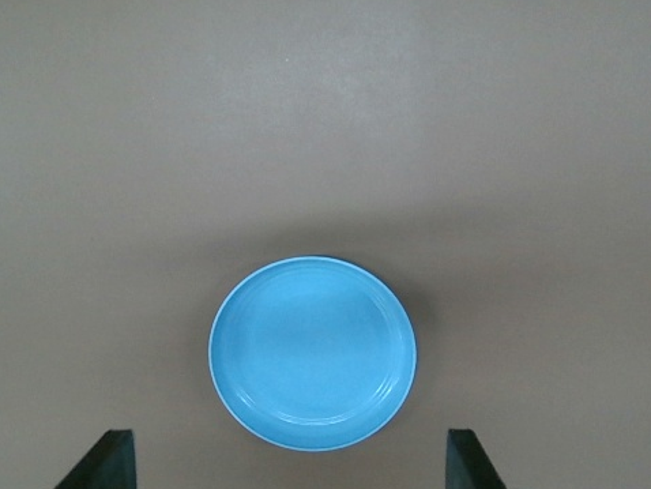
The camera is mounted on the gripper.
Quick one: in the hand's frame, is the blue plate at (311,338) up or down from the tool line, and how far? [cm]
down by 6 cm

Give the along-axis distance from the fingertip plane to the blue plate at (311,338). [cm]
35 cm

